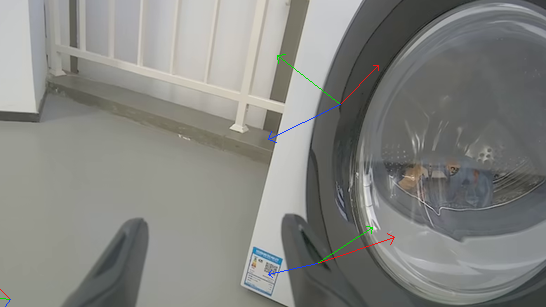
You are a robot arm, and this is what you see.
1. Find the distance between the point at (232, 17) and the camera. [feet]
approximately 4.2 ft
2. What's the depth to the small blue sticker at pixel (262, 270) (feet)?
approximately 2.3 ft
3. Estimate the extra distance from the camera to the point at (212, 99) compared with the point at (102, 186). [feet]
approximately 1.6 ft
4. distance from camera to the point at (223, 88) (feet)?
approximately 4.4 ft
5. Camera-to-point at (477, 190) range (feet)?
approximately 2.0 ft
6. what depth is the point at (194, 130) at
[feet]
approximately 4.6 ft
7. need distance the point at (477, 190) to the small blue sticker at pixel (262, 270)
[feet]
approximately 1.4 ft
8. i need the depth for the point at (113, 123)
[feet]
approximately 4.8 ft
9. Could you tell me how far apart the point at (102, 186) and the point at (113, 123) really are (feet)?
approximately 1.9 ft
